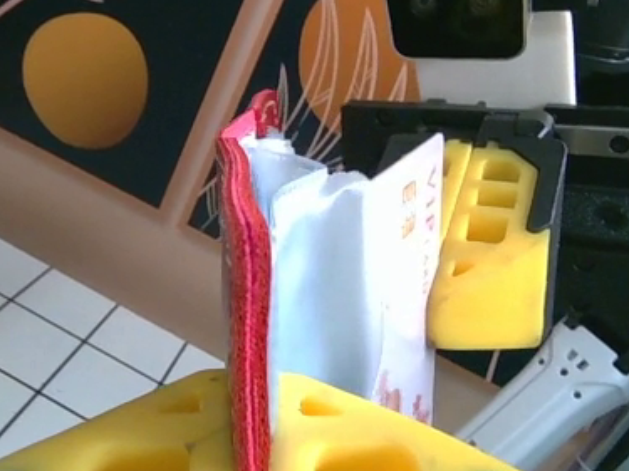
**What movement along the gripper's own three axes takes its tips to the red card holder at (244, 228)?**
Left 0.0 cm, up 3.3 cm, back 0.6 cm.

